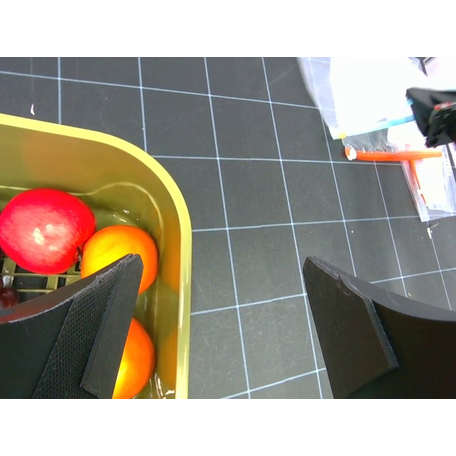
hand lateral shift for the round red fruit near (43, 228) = 6 inches to the left
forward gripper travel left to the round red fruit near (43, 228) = 3 inches
